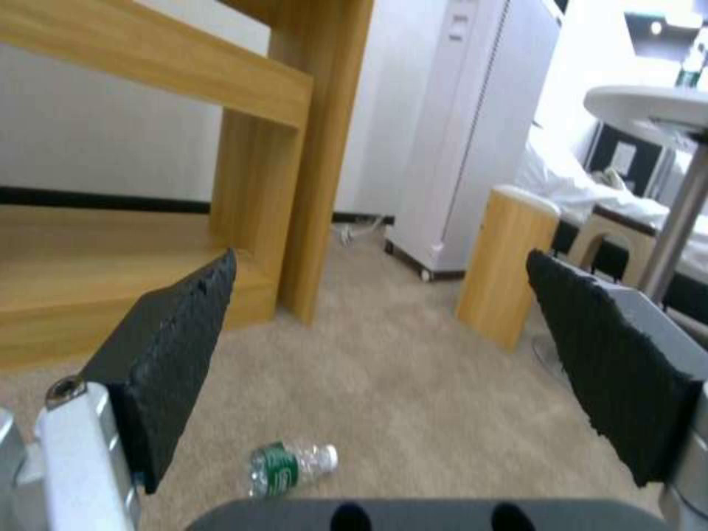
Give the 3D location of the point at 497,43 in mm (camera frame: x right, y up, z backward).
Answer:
(566, 662, -1418)

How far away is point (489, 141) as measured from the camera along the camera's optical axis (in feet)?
5.21

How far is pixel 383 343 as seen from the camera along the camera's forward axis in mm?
1110

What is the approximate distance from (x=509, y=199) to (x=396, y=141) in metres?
1.08

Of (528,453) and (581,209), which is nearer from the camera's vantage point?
(528,453)

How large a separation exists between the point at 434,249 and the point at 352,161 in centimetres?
65.9

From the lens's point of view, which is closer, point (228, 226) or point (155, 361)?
point (155, 361)

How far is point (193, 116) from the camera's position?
1335mm

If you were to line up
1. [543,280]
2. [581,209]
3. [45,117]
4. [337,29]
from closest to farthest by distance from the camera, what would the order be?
[543,280]
[337,29]
[45,117]
[581,209]

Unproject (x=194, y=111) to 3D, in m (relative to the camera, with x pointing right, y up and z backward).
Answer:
(-0.600, 0.428, -1.330)

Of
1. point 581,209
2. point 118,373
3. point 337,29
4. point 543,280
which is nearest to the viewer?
point 118,373

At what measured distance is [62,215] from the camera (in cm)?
87.9

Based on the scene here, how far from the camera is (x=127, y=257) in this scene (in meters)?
0.83

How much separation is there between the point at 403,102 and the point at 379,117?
0.657 ft

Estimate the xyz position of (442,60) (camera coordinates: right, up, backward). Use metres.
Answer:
(0.392, 0.694, -1.614)

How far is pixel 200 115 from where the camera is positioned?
1350 mm

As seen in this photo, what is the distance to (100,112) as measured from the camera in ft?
3.74

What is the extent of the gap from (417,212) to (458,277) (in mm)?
365

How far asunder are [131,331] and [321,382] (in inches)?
31.52

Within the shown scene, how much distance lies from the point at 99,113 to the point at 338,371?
99.0 centimetres

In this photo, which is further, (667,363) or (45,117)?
(45,117)

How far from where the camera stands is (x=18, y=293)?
2.008 feet

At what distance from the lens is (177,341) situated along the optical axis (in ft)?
0.28
